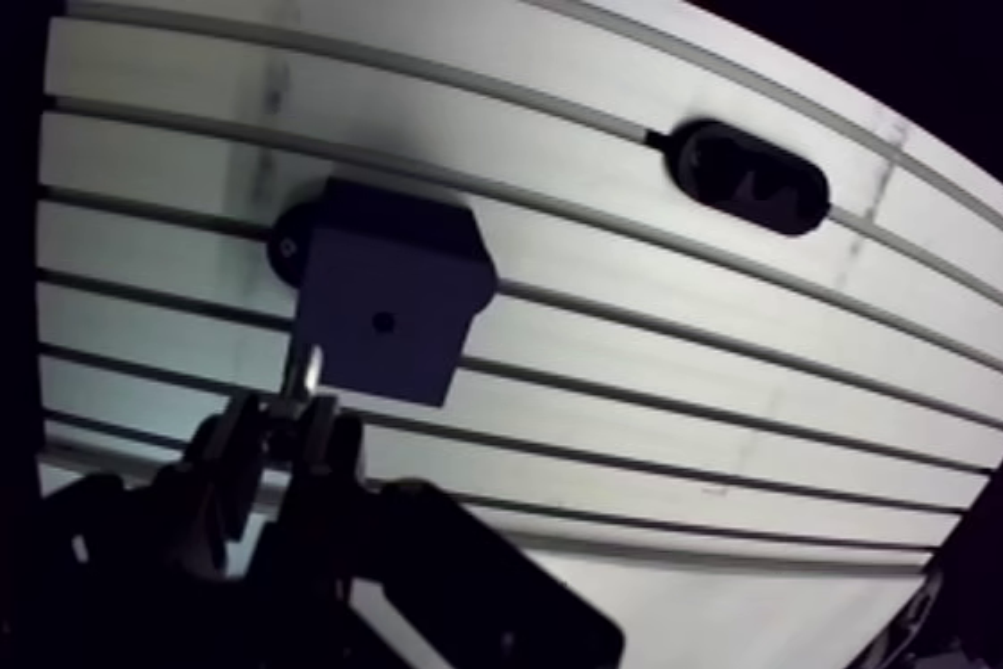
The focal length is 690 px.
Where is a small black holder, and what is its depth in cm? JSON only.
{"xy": [379, 253], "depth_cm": 27.5}
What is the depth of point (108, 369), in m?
0.382
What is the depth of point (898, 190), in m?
0.332
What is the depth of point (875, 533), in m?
0.493
